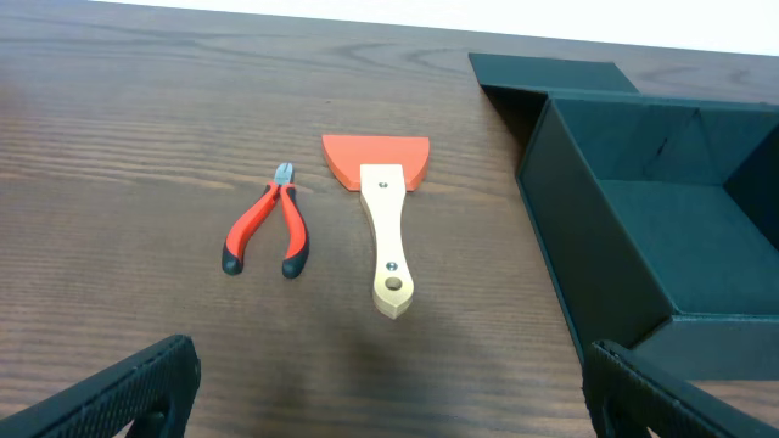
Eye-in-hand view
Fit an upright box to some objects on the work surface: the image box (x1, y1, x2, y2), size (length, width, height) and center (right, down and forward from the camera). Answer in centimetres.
orange scraper: [323, 135, 430, 319]; [16.8, 8.8, 1.9]; [-0.8, -0.4, 29.2] cm

